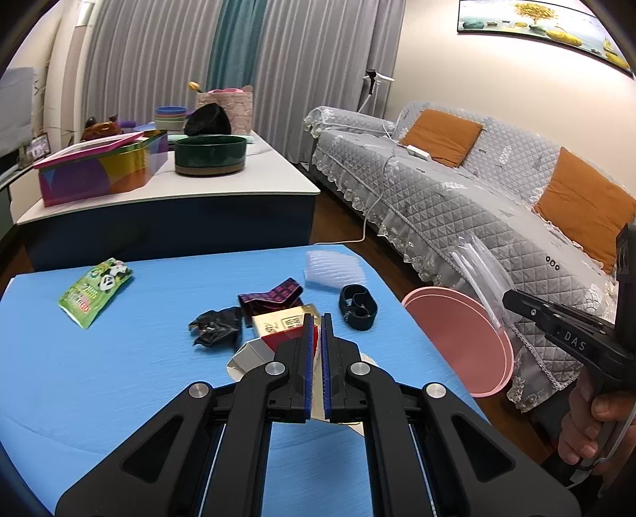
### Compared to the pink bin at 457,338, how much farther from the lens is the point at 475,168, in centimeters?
71.2

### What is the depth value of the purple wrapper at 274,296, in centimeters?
30.2

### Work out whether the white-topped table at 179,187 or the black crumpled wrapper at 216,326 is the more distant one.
white-topped table

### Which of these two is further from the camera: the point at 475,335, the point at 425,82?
point at 425,82

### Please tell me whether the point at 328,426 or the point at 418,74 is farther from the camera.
point at 418,74

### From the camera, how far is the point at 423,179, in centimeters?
81.0

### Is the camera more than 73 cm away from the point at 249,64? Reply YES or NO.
YES

